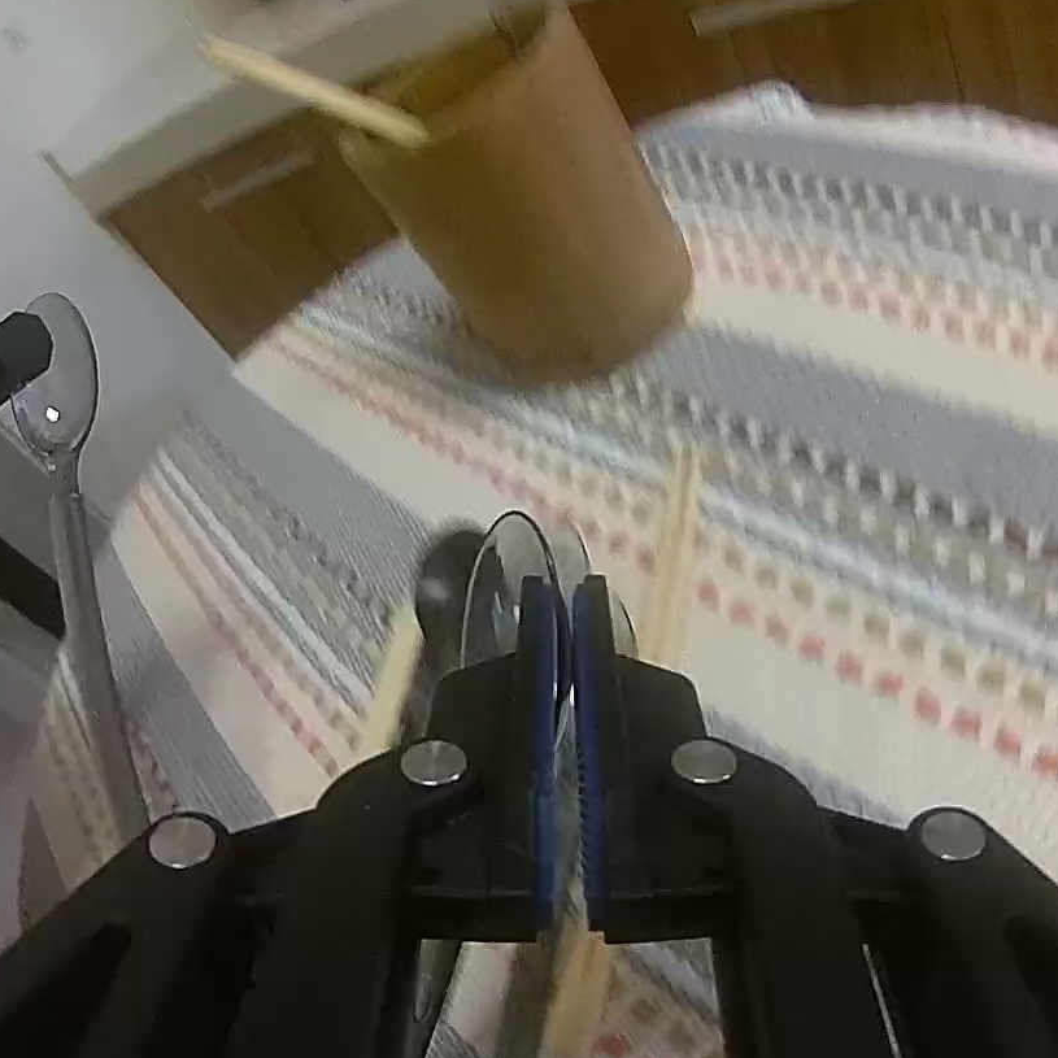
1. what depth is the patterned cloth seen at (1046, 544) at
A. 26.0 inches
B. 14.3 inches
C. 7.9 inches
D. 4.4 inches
C
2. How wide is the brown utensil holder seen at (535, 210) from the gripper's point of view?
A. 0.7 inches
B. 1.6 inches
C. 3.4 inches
C
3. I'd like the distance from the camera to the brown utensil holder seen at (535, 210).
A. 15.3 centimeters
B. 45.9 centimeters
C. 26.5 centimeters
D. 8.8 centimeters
C
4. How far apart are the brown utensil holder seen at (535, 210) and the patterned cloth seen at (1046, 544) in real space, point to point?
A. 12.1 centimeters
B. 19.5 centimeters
B
